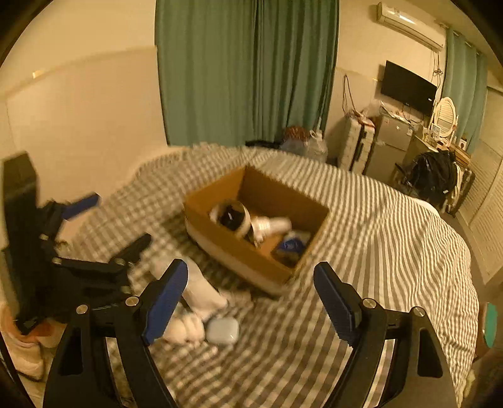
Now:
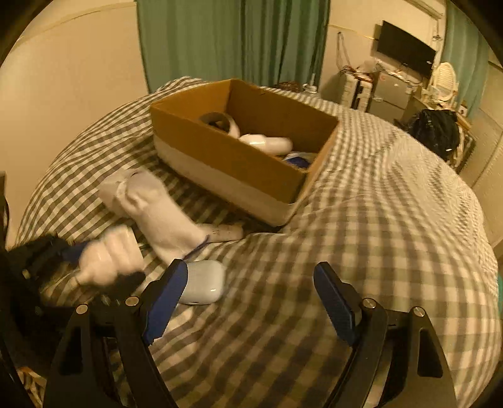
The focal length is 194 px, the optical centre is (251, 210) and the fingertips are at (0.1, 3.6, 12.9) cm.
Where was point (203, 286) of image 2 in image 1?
[224, 334]
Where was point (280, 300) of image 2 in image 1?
[273, 345]
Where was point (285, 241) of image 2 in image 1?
[278, 310]
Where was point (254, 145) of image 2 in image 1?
[260, 230]
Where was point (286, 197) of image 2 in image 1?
[280, 282]
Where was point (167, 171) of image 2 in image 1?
[194, 245]
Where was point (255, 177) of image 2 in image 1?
[260, 269]
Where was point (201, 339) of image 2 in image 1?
[224, 364]
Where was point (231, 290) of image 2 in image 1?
[243, 337]
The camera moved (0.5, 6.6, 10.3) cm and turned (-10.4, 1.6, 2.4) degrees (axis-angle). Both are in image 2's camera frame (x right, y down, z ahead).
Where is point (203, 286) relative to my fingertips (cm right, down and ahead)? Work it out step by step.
In image 1: (224, 334)
Lens distortion: too large to triangulate
Estimated depth ≈ 15.8 cm
Right of the camera ≈ -4.2 cm
Down from the camera ≈ 6.7 cm
Offset = (right, down, depth) - fingertips = (-4.2, 6.7, 15.8) - (0.1, 3.6, 12.9) = (-4.3, 3.1, 2.9) cm
Is that point where the fingertips would close? no
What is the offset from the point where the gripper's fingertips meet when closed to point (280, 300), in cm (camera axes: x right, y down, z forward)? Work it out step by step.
In image 1: (273, 345)
Lens distortion: too large to triangulate
Estimated depth ≈ 12.2 cm
Right of the camera ≈ 2.0 cm
Down from the camera ≈ 6.2 cm
Offset = (right, down, depth) - fingertips = (2.0, 6.2, 12.2) - (0.1, 3.6, 12.9) = (1.9, 2.6, -0.7) cm
Is that point where the fingertips would close? no
